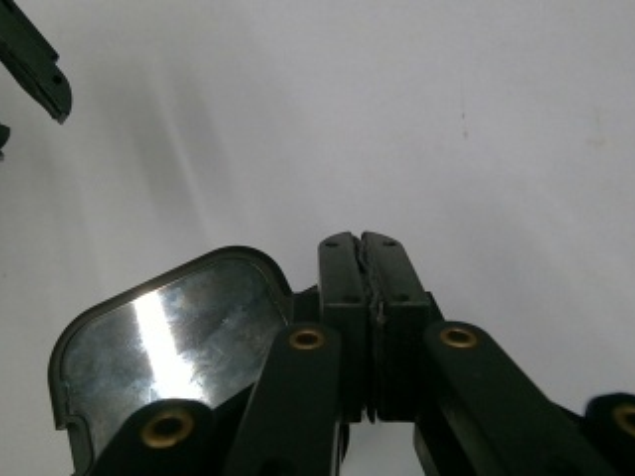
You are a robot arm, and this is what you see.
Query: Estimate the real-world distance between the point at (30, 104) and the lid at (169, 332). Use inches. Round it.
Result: 10 inches
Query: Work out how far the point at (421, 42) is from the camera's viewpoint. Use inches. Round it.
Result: 11 inches
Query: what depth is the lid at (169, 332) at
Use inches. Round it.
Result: 5 inches
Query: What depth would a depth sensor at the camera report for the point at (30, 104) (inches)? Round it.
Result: 11 inches
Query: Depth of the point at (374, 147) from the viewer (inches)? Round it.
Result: 10 inches
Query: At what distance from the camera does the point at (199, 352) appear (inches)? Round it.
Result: 5 inches
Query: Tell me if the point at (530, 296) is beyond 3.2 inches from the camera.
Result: yep
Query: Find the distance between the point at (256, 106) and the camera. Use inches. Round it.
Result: 11 inches
